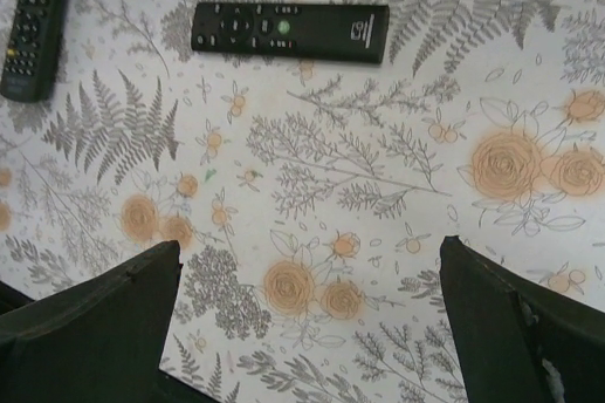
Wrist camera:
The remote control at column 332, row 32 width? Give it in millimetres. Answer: 35 mm
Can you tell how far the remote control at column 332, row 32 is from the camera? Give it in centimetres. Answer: 31.1 cm
